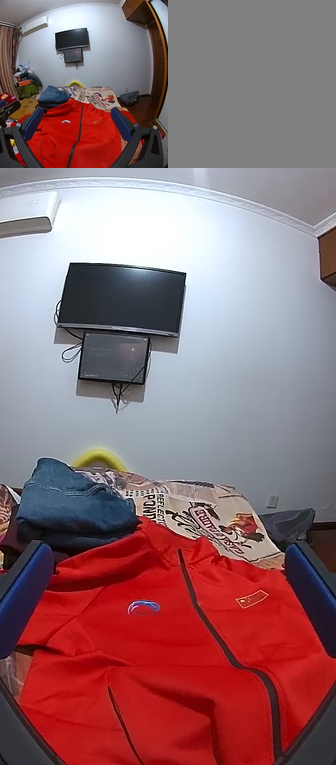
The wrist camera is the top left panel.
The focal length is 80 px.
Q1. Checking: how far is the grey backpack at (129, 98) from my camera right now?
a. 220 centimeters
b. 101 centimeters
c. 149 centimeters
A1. c. 149 centimeters

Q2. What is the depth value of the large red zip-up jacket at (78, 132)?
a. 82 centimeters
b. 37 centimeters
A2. b. 37 centimeters

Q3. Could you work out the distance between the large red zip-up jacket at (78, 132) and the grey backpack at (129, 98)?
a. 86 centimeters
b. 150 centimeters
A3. b. 150 centimeters

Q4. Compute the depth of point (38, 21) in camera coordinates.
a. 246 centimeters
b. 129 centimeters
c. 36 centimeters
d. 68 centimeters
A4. b. 129 centimeters

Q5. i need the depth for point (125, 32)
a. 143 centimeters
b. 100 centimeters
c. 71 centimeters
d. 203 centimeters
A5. a. 143 centimeters

